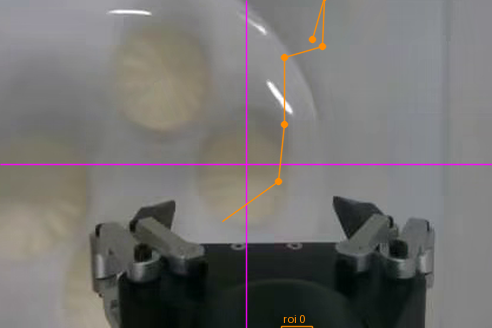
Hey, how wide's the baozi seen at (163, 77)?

0.074 m

